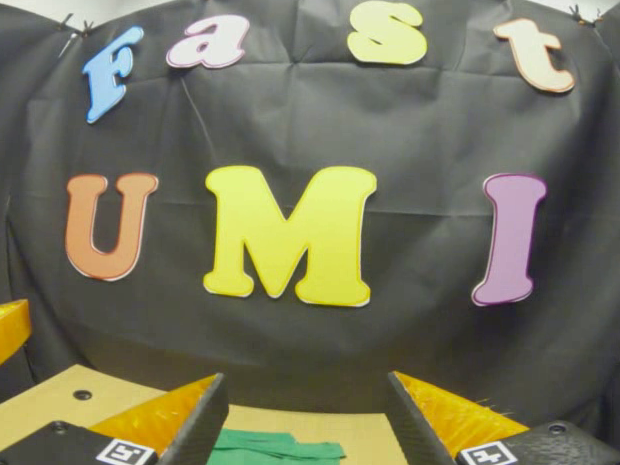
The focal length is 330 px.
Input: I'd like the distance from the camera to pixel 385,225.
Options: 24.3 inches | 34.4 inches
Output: 24.3 inches
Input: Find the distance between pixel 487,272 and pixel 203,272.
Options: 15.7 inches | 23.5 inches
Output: 23.5 inches
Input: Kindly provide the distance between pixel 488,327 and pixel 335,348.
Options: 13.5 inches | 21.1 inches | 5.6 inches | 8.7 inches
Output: 13.5 inches
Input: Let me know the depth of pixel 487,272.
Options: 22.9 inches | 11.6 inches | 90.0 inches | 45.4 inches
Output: 22.9 inches
